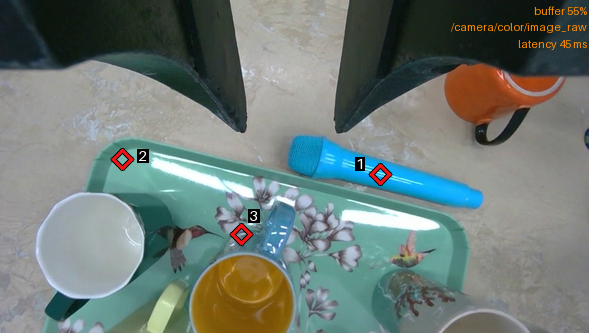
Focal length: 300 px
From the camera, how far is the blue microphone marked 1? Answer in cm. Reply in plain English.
Estimated at 33.8 cm.
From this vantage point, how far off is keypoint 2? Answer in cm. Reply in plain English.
About 35.1 cm from the camera.
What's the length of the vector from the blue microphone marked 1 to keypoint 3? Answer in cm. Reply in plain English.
Just about 17.0 cm.
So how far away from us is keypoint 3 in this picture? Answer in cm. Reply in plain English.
The camera is 33.8 cm from keypoint 3.
